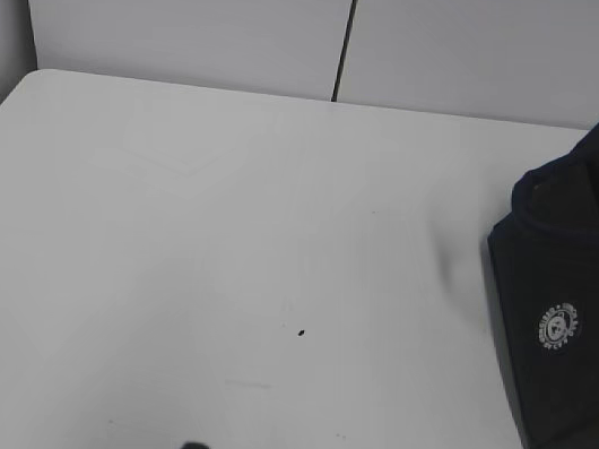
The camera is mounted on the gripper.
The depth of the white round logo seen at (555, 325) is 336 millimeters.
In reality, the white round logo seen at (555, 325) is 22 millimeters wide.
